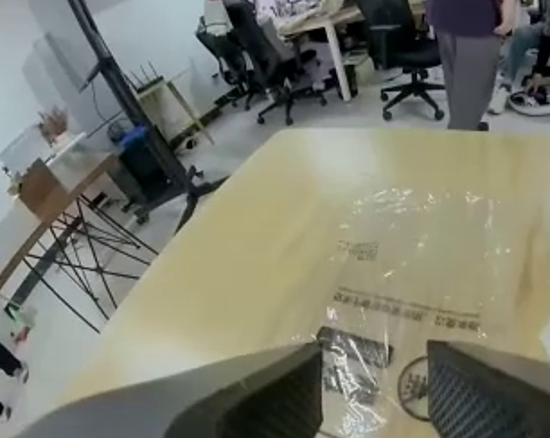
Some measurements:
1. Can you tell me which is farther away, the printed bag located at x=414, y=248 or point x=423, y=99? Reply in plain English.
Point x=423, y=99 sits farther back.
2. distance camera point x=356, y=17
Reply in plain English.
2.054 m from the camera.
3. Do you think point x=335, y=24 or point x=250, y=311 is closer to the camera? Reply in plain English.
Point x=250, y=311 sits closer.
